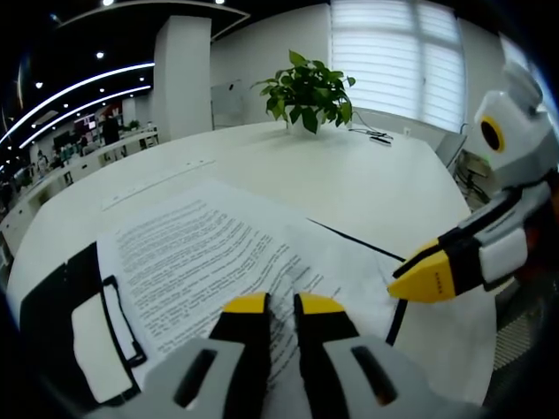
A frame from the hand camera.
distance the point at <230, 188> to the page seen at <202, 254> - 13.3 cm
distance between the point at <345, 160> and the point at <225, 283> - 40.1 cm
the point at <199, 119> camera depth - 240.8 cm
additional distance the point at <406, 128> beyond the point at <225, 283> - 108.4 cm
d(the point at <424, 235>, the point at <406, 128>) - 155.2 cm
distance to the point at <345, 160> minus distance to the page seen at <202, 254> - 27.3 cm
